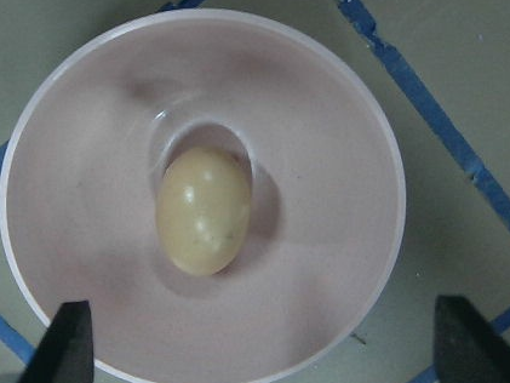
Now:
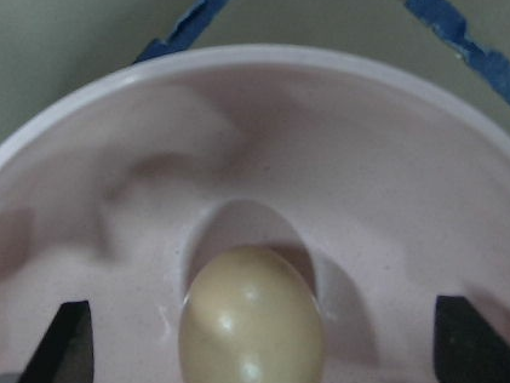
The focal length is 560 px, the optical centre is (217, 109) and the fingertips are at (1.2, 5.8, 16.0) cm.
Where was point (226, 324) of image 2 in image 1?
[188, 193]
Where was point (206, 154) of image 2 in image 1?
[193, 84]
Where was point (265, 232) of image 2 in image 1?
[224, 143]
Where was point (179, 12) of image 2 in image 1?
out of view
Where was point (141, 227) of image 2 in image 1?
[144, 124]
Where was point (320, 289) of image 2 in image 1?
[254, 186]
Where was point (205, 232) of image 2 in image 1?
[184, 137]
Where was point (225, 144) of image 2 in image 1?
[206, 79]
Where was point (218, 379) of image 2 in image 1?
[178, 225]
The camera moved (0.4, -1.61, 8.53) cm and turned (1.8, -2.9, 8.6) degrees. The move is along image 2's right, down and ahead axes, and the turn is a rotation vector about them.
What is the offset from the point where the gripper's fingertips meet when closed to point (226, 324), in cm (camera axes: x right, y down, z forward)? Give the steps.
Same point in image 1: (188, 193)
Lens distortion: small
With the camera's turn undone = (188, 193) rotated by (-1.8, 2.9, -8.6) degrees = (230, 212)
Shift in y = 212 - 324 = -112 px
Pixels from centre = 212 - 109 = 103 px
Depth = (focal length × move down - pixels from centre × move ahead) / shift = (560 × (-1.61) - 103 × 8.53) / (-112) = (-901.6 - 878.59) / (-112) = -1780.19 / (-112) = 15.9 cm
Right of the camera = (x - centre x) × depth / focal length = (226 - 217) × 15.9 / 560 = 0.3 cm
Down from the camera = (y - centre y) × depth / focal length = (324 - 109) × 15.9 / 560 = 6.1 cm
From the fingertips = (right, down, depth) - fingertips = (0.3, 6.1, 15.9) - (1.2, 5.8, 16.0) = (-0.9, 0.3, -0.1) cm
Would the fingertips close on that exact spot? yes
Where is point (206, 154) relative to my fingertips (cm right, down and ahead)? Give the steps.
Same point in image 1: (193, 84)
Lens distortion: small
With the camera's turn undone = (193, 84) rotated by (-1.8, 2.9, -8.6) degrees = (219, 103)
Shift in y = 103 - 154 = -51 px
Pixels from centre = 103 - 109 = -6 px
Depth = (focal length × move down - pixels from centre × move ahead) / shift = (560 × (-1.61) - (-6) × 8.53) / (-51) = (-901.6 - (-51.18)) / (-51) = -850.42 / (-51) = 16.7 cm
Right of the camera = (x - centre x) × depth / focal length = (206 - 217) × 16.7 / 560 = -0.3 cm
Down from the camera = (y - centre y) × depth / focal length = (154 - 109) × 16.7 / 560 = 1.3 cm
From the fingertips = (right, down, depth) - fingertips = (-0.3, 1.3, 16.7) - (1.2, 5.8, 16.0) = (-1.5, -4.5, 0.7) cm
Would the fingertips close on that exact spot? no
